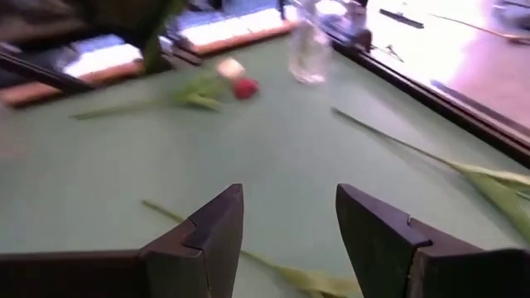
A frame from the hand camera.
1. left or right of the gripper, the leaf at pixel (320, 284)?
Right.
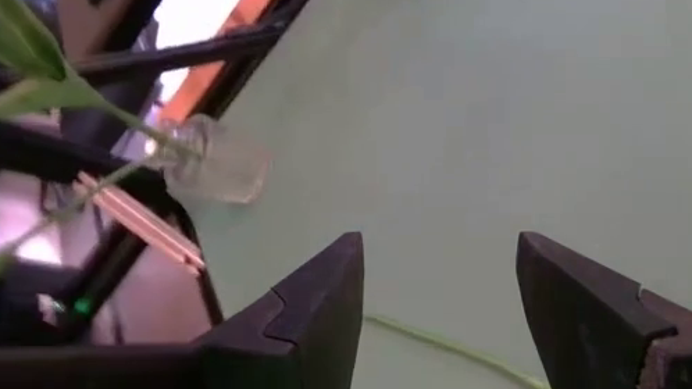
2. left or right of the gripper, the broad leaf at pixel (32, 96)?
Left.
